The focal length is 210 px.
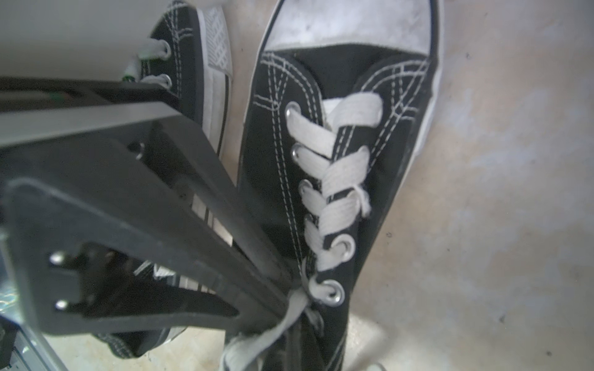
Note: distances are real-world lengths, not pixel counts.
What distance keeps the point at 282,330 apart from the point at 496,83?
0.445 ft

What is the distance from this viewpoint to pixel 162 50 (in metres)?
0.120

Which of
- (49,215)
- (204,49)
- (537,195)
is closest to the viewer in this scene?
(49,215)

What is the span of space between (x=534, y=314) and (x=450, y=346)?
0.125 ft

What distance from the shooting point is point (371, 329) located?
0.384 feet

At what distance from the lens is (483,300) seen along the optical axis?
10.0cm

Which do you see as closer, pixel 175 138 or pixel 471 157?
pixel 175 138

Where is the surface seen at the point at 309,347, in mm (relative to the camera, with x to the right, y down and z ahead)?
(5, 48, 69)

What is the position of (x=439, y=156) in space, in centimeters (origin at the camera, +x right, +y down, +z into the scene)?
(7.3, -1.7, 10.3)

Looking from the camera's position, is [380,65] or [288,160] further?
[288,160]

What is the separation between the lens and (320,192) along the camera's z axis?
0.272ft

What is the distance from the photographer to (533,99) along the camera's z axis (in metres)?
0.091

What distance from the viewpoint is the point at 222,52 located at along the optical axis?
12.7 centimetres

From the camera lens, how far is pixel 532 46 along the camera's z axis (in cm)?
9.0

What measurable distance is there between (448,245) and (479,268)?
0.61 inches

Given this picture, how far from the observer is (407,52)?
6.9cm

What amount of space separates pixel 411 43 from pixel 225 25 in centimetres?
11.4

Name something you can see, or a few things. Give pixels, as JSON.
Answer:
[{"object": "laces", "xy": [341, 167]}]
